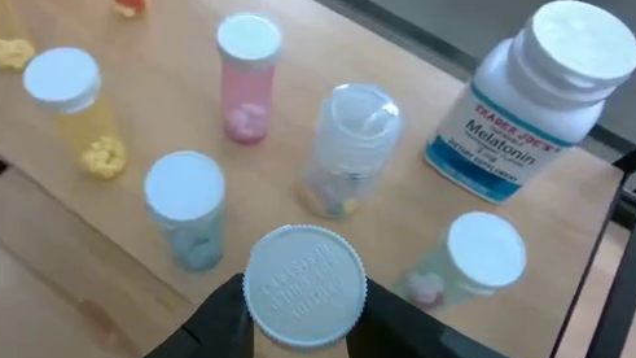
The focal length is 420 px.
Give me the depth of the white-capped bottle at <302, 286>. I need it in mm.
90 millimeters
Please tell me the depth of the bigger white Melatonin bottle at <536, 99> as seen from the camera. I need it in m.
0.159 meters
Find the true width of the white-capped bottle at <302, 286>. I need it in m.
0.026 meters
